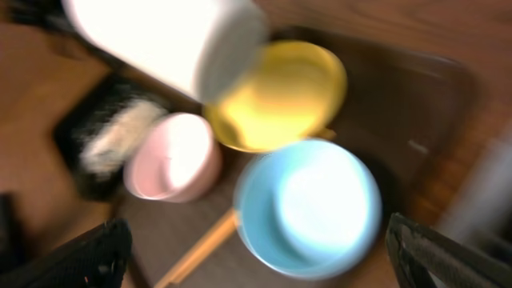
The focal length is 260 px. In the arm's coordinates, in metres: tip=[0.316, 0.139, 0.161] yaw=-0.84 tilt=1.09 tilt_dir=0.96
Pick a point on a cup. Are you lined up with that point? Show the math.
Cup: at (173, 166)
Spot straight below the gripper: (330, 286)
Error right in the image: about -0.193 m
Error up in the image: about 0.155 m
Image right, in the arm's axes = (cos(yaw), sin(yaw)) = (cos(-0.84), sin(-0.84)) = (0.667, -0.745)
Image up, in the arm's axes = (-sin(yaw), cos(yaw)) = (0.745, 0.667)
Move = error right * image right + error up * image up = -0.193 * (0.667, -0.745) + 0.155 * (0.745, 0.667) = (-0.013, 0.247) m
New position = tip + move = (0.316, 0.139) + (-0.013, 0.247) = (0.303, 0.386) m
Length of the move = sqrt((-0.013)^2 + 0.247^2) = 0.247 m
Lined up (within 0.02 m)? 0.247 >= 0.02, so no
